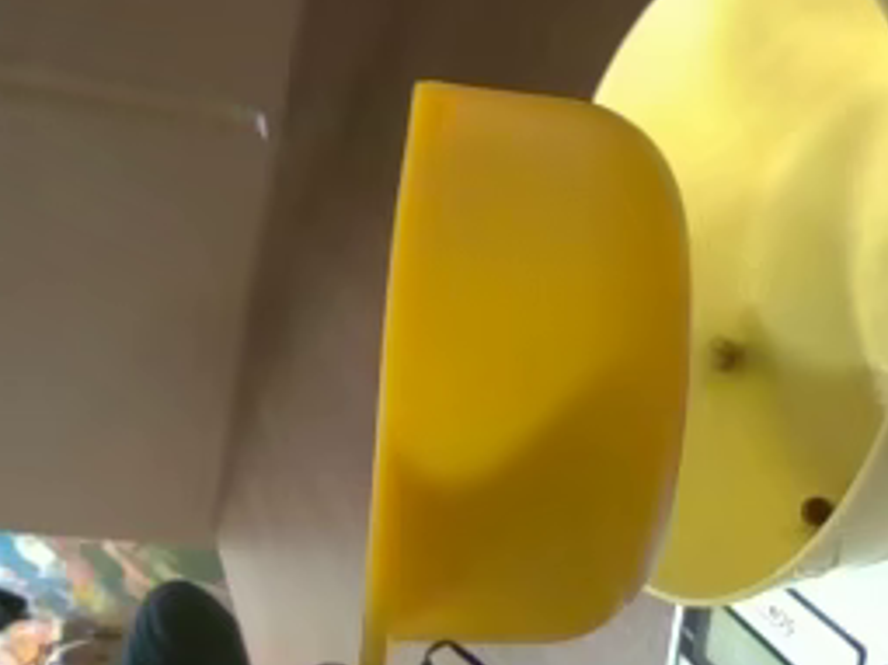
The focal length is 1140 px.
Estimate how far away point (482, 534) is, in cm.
10.6
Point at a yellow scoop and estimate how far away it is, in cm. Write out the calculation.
Pixel: (534, 297)
Opposite edges: (515, 638), (554, 100)
Size in the image = sqrt((554 - 515)^2 + (638 - 100)^2) = 539 px
Real size ≈ 5.5 cm
Depth = focal length * real size / size in the image = 1140 * 5.5 / 539 = 11.6 cm
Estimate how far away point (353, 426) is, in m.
0.677
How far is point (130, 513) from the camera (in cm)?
105.5
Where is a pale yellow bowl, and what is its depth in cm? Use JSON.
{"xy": [868, 144], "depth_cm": 22.7}
